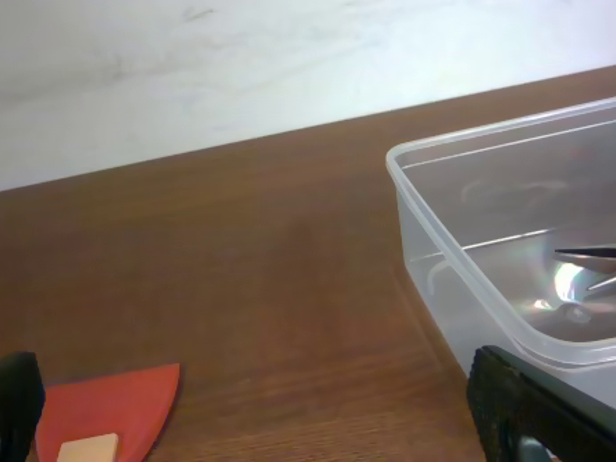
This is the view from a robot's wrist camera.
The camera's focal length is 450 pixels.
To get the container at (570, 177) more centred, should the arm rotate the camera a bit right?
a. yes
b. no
a
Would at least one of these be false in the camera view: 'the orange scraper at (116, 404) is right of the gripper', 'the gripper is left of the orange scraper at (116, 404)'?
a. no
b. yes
b
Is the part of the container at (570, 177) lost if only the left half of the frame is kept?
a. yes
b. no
a
